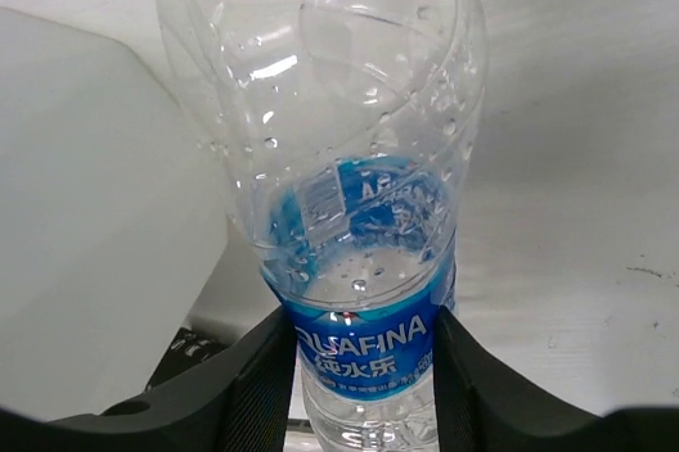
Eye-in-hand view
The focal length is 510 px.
The blue-labelled bottle lies at roughly 0.192m from the camera.
To grasp the blue-labelled bottle, the jaws have to slide left.
